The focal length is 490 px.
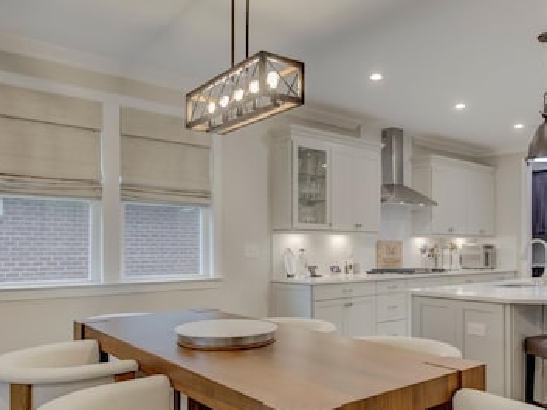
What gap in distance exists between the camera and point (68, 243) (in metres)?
3.78

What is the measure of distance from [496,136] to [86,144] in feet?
16.2

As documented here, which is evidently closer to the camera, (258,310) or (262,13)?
(262,13)

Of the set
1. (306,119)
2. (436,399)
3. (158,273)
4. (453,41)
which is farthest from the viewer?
(306,119)

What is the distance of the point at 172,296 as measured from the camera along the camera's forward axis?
411 cm

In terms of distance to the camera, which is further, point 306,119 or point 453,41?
point 306,119

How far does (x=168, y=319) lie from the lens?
8.67 ft

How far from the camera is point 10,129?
3.48 meters

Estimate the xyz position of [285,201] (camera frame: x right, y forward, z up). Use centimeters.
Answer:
(12, 469, 2)

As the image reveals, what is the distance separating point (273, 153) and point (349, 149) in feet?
2.89

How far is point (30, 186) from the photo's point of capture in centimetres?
351

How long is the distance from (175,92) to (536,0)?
2.78m

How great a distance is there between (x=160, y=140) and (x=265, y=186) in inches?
44.7

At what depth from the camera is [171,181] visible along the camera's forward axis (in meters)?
4.18

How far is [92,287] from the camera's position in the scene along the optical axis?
375cm

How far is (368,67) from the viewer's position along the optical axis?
3.96 metres

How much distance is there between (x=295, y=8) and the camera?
299cm

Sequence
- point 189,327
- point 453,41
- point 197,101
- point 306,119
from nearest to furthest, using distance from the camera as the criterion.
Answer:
point 189,327 → point 197,101 → point 453,41 → point 306,119

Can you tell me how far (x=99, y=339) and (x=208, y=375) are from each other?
3.32ft

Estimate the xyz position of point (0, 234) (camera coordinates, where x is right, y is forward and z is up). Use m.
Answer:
(-1.89, 3.49, -0.21)

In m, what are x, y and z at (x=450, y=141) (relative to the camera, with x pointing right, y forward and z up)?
(2.39, 6.60, 0.85)

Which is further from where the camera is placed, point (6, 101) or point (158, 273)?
point (158, 273)

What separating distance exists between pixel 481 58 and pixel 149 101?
2.63 meters
